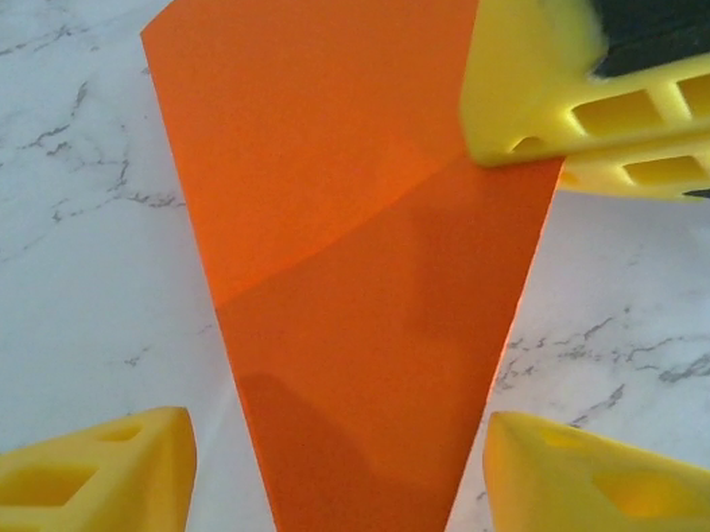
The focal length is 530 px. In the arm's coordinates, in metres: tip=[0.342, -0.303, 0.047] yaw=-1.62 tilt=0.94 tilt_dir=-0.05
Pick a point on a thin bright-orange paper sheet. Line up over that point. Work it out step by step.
Thin bright-orange paper sheet: at (368, 256)
Going straight down, the gripper lands at: (340, 438)
Offset right in the picture ≈ 0.005 m
Offset up in the picture ≈ 0.031 m
Picture right, in the arm's axes = (cos(yaw), sin(yaw)) = (cos(-1.62), sin(-1.62)) = (-0.049, -0.999)
Picture up, in the arm's axes = (-sin(yaw), cos(yaw)) = (0.999, -0.049)
Move = offset right × picture right + offset up × picture up = 0.005 × (-0.049, -0.999) + 0.031 × (0.999, -0.049) = (0.031, -0.007) m
New position = tip + move = (0.342, -0.303) + (0.031, -0.007) = (0.373, -0.310) m
Distance to move = √(0.031² + (-0.007)²) = 0.032 m
Lined up already (within 0.02 m)? 0.032 ≥ 0.02, so no
